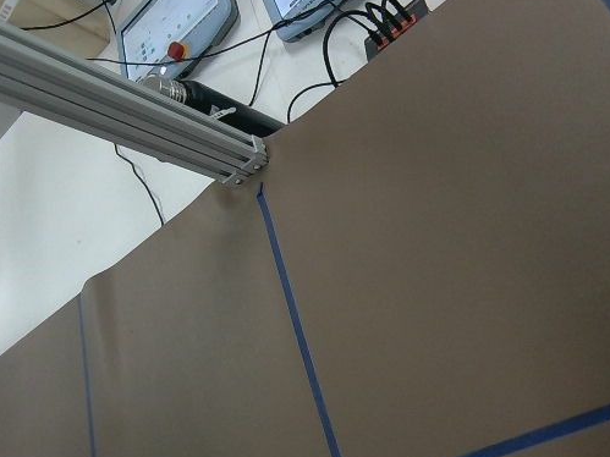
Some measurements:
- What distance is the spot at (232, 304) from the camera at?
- 0.667 meters
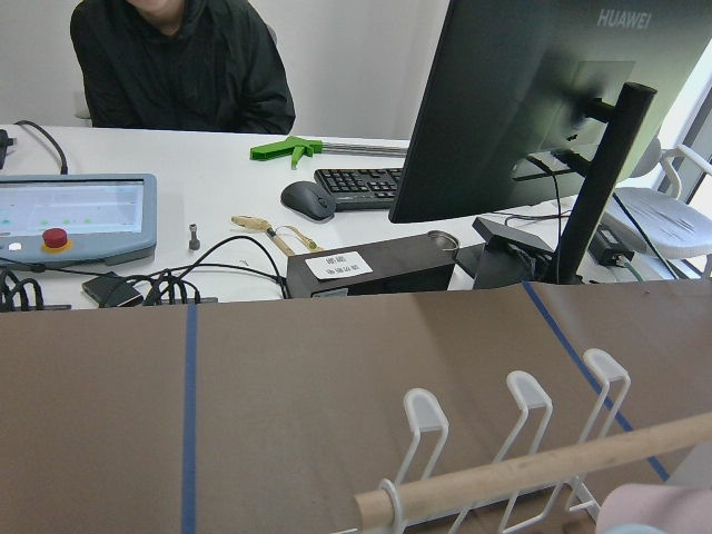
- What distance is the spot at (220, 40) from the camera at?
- 1.136 meters
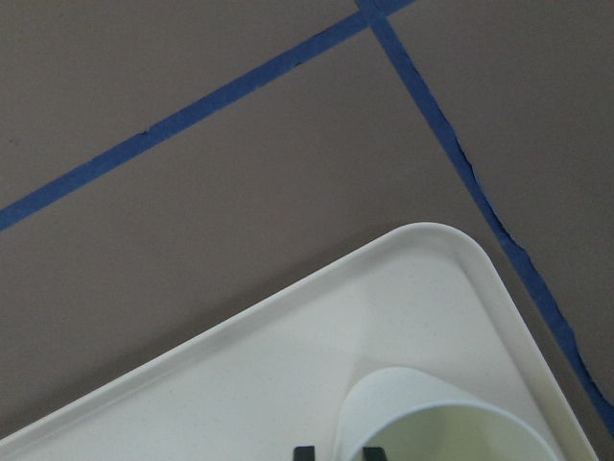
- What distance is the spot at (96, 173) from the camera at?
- 0.228 meters
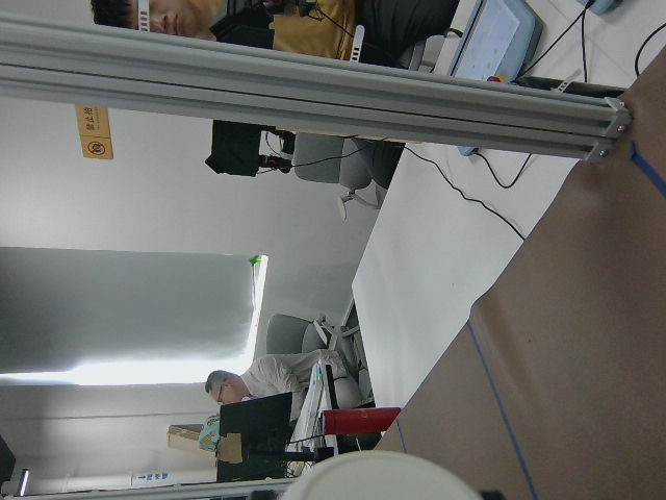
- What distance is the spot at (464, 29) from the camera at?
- 1.016 meters
